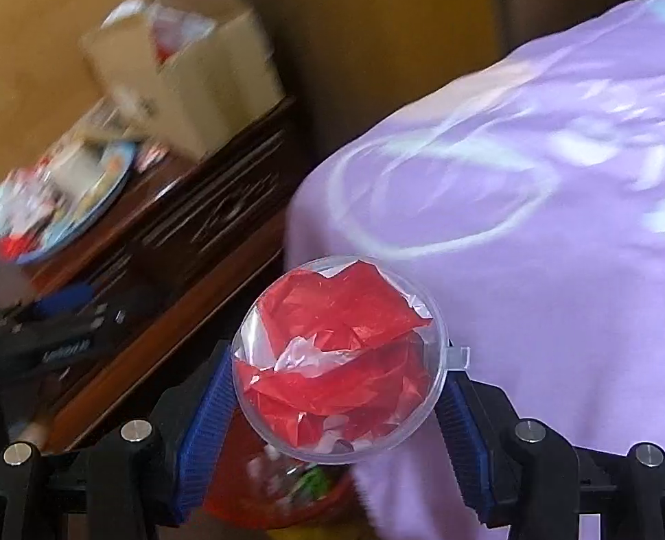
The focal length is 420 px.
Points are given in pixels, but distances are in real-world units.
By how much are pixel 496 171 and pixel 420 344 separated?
0.192 m

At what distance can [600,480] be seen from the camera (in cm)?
6.4

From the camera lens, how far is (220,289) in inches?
30.27

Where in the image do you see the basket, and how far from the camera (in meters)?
(279, 490), 0.429 meters

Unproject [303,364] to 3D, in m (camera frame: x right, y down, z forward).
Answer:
(-0.007, 0.025, 0.108)

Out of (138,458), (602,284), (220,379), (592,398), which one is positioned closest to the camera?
(138,458)

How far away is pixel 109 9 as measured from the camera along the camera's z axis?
74.9 centimetres

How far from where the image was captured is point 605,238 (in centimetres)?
19.9

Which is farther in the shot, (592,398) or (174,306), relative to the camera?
(174,306)

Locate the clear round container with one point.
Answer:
(339,359)

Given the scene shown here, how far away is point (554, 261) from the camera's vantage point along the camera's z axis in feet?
0.669

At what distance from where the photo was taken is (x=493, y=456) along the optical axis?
2.91 inches

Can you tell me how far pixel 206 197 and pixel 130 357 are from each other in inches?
12.45

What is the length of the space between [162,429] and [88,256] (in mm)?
593

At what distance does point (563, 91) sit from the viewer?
11.41 inches

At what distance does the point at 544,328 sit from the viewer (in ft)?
0.607

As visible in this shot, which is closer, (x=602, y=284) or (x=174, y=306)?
(x=602, y=284)

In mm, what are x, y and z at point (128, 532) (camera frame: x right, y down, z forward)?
(-33, 43, 53)

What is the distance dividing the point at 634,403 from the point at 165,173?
690mm
